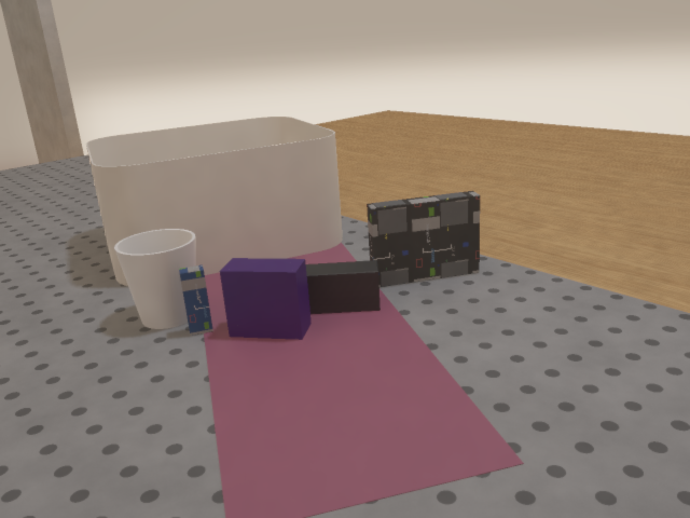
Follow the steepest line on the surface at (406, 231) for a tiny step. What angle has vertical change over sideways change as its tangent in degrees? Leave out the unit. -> 90
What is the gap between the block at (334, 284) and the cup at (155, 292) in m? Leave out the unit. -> 0.11
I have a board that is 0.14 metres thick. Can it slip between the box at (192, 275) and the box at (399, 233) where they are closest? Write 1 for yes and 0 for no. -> 1
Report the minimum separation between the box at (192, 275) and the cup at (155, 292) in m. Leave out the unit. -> 0.01
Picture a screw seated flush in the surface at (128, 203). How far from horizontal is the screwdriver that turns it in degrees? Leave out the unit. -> 0
